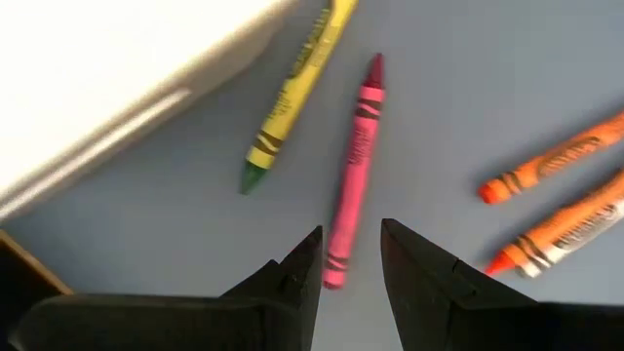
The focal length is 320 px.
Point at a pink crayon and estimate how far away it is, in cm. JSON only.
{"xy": [371, 91], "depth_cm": 11.1}
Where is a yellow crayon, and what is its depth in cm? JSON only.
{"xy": [330, 24], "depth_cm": 10.2}
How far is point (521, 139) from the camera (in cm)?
12.9
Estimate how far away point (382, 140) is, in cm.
12.3
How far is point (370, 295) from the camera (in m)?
0.14
